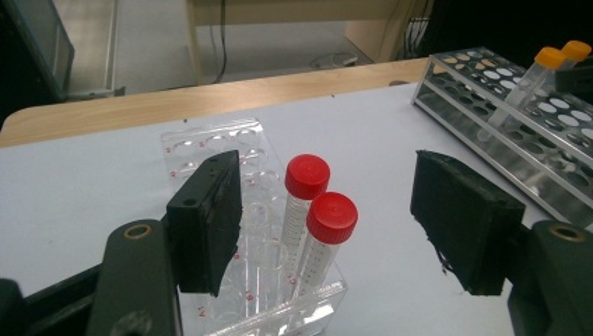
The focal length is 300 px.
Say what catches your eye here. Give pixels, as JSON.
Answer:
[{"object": "clear plastic rack", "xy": [203, 143]}]

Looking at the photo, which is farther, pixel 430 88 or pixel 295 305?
pixel 430 88

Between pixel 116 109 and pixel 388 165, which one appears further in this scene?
pixel 116 109

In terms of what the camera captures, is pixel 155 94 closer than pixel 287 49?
Yes

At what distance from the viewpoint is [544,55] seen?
0.277 meters

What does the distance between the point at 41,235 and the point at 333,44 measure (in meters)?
2.220

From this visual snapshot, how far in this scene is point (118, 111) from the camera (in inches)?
15.31

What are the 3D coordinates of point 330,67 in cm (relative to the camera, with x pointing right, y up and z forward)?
(21.8, 63.6, 192.7)

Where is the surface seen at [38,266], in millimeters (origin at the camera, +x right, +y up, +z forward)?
(-192, -73, 224)

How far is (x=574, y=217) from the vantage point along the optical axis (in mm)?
284

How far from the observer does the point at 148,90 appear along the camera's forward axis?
5.159ft

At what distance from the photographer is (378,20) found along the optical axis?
70.98 inches

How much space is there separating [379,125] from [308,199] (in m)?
0.275

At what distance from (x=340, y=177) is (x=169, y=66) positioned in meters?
1.744

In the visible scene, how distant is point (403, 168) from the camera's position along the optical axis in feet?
1.104

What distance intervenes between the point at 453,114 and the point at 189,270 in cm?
39.6

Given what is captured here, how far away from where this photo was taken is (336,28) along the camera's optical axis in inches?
94.66

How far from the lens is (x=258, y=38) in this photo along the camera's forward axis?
214.2cm
